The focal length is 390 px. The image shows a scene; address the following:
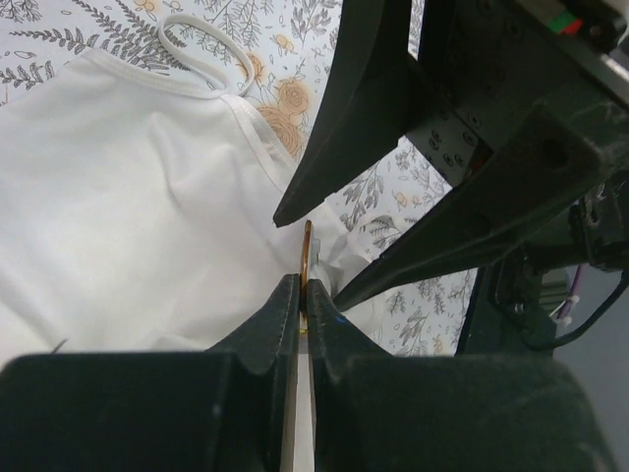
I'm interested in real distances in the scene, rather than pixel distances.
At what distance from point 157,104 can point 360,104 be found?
0.509ft

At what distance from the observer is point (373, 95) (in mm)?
146

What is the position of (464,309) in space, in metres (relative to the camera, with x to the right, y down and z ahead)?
(0.145, 0.064, 0.354)

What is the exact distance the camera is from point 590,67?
86mm

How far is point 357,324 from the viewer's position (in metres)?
0.28

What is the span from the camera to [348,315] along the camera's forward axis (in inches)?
11.02

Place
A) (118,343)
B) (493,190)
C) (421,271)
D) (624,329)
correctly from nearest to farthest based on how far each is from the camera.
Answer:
(493,190) < (421,271) < (118,343) < (624,329)

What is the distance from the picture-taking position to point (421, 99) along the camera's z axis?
0.517 feet

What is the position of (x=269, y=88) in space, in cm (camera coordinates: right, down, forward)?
(-2.9, -11.7, 29.7)

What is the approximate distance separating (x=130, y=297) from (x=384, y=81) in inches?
6.49

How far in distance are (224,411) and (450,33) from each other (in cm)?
13.0

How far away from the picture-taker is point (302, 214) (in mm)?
191

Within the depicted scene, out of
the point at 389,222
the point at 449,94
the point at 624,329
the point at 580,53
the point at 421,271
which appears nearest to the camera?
the point at 580,53

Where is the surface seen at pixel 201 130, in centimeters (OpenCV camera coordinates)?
(-6.9, -7.2, 25.5)

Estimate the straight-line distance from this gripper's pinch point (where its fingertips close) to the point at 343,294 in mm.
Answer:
26

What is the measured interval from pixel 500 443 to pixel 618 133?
8.3 centimetres

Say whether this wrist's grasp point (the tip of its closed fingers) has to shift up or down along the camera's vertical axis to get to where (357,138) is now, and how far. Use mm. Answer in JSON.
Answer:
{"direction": "up", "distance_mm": 61}

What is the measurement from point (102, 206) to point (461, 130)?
7.22 inches

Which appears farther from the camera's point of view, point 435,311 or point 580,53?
point 435,311

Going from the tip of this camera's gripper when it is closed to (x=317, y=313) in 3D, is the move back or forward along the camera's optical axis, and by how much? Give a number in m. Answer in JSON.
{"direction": "back", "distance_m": 0.046}

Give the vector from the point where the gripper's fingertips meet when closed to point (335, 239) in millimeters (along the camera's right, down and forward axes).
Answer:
(23, -18, 142)

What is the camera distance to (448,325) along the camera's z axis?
336 mm

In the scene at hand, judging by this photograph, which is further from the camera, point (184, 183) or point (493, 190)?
point (184, 183)

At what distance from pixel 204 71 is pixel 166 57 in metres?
0.03

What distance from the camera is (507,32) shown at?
0.10 meters

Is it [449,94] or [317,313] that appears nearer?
[317,313]

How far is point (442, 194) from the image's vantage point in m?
0.38
